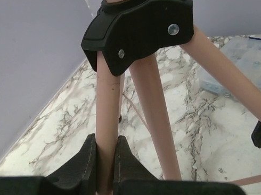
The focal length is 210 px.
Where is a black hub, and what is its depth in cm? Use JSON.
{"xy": [142, 27], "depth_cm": 11.0}
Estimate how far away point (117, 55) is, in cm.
10.6
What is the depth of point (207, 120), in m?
0.367
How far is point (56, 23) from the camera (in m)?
0.573
